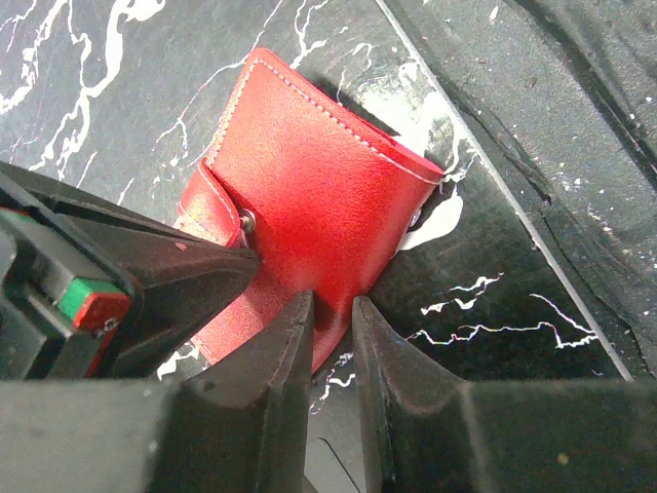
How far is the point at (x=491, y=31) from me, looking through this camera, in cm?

around 13.5 cm

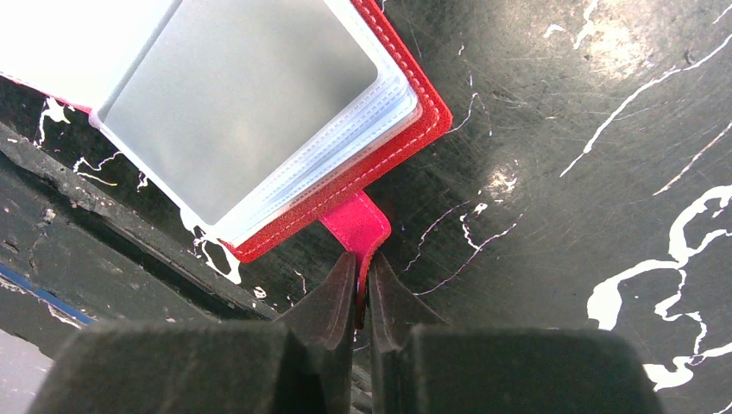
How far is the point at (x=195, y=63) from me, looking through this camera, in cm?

around 11.1 cm

